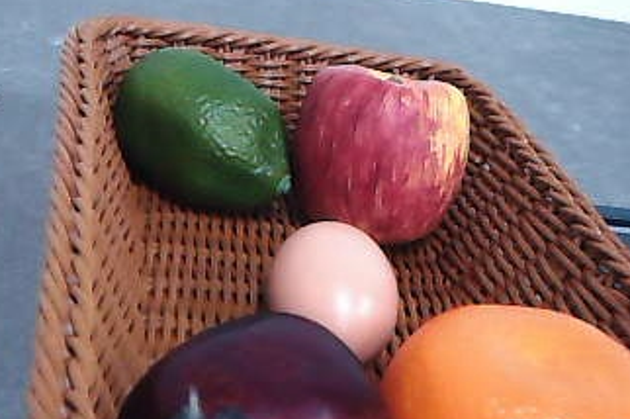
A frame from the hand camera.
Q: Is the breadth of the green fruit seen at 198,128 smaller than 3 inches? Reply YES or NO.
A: YES
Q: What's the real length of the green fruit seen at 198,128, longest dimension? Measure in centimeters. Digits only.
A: 8.1
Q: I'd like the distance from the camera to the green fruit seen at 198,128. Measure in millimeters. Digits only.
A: 348
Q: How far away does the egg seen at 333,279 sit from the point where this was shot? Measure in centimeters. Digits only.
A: 28.7
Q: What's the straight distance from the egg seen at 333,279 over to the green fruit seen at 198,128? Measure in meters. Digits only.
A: 0.094
